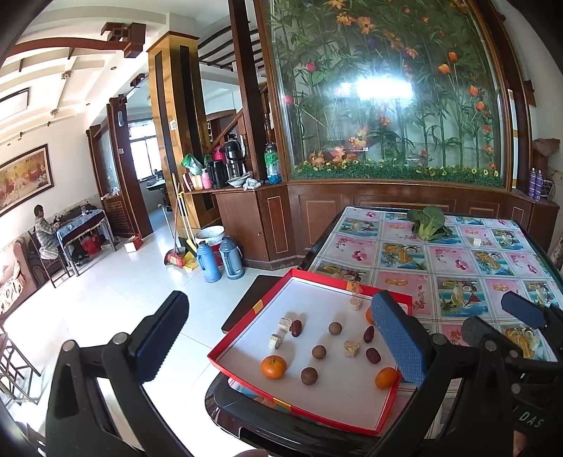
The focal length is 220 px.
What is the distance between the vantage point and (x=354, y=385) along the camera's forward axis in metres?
0.225

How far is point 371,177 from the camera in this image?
137.7cm

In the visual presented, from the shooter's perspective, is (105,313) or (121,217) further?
(121,217)

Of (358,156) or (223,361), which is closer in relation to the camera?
(223,361)

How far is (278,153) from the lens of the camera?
1536 millimetres

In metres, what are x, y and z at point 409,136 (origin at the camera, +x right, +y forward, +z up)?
(0.886, 1.168, 0.647)

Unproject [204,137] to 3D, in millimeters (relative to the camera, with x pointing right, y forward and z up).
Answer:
(-778, 2032, 985)

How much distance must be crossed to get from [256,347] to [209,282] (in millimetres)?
1614

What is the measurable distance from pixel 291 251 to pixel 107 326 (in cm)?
179.1

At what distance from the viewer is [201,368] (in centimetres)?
100.7

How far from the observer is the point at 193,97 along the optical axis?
179.7 cm

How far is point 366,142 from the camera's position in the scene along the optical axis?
1.309 meters

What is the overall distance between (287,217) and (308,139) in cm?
63.7

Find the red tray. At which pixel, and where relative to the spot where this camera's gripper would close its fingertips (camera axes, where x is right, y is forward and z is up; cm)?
[246, 330], offset (-5.6, 21.2, -13.6)

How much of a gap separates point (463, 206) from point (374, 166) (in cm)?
72.3

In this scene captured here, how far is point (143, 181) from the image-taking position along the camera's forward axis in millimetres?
3962

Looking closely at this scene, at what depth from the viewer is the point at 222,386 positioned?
0.251 metres

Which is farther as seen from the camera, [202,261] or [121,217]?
[121,217]
